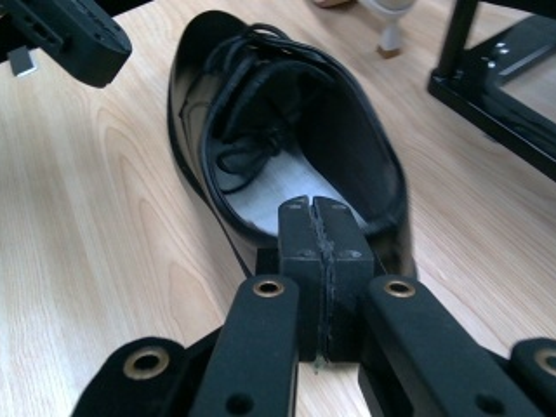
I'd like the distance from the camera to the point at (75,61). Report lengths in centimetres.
16
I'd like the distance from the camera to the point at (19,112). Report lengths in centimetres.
34
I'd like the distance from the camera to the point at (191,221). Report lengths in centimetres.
25
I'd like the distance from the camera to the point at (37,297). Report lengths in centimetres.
23
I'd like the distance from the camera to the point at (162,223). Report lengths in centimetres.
25
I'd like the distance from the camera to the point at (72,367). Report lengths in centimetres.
21
